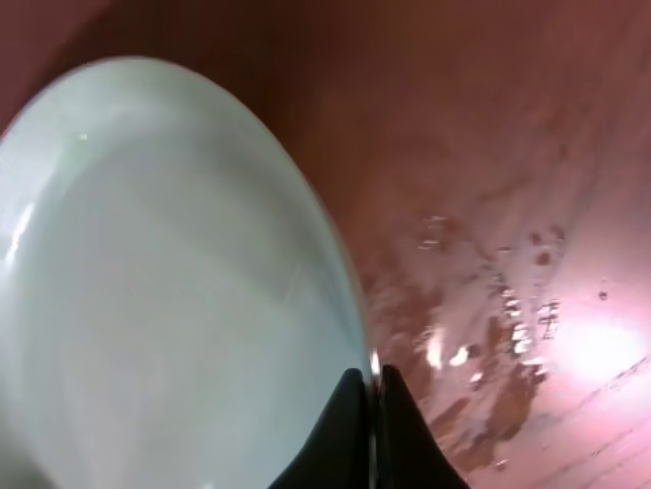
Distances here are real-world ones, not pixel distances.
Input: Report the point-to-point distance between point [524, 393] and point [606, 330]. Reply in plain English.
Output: 1.7in
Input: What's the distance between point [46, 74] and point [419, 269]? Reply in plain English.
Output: It comes to 6.6in.
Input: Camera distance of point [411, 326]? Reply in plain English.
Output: Point [411, 326] sits about 7.2in away.
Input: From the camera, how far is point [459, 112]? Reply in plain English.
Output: Looks like 6.0in.
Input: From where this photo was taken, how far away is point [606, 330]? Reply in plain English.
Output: 6.5in or so.
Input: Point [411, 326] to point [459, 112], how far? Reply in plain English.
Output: My estimate is 3.5in.
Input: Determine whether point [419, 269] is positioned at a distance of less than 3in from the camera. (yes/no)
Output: no
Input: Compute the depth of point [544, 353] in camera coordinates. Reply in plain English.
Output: That's 6.8in.
